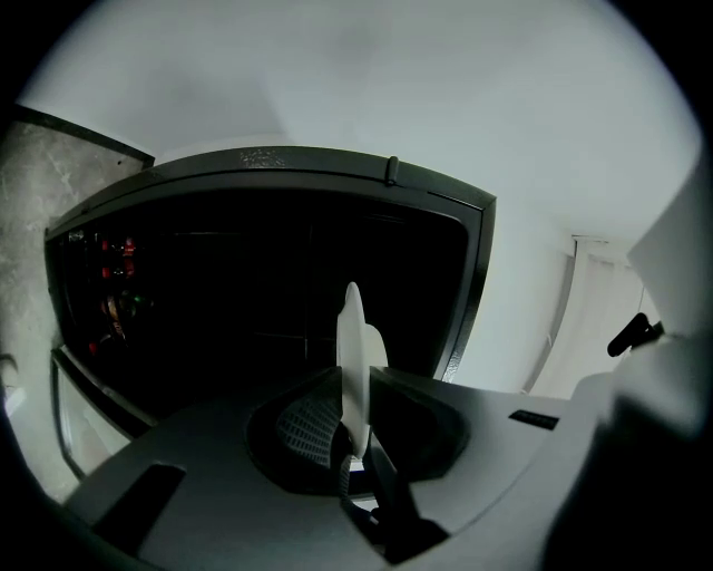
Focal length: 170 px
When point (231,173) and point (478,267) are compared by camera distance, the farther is point (478,267).
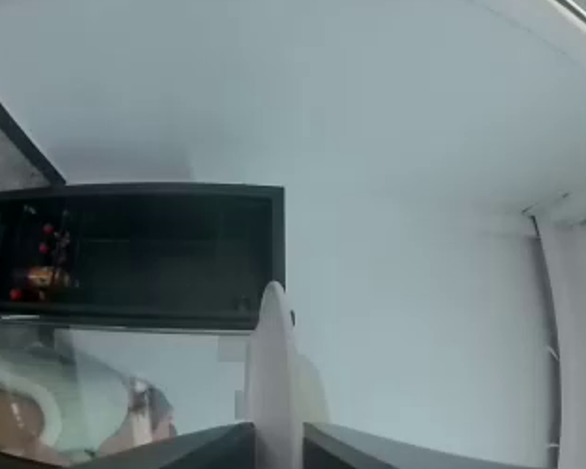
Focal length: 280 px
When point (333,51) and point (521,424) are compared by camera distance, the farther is point (521,424).
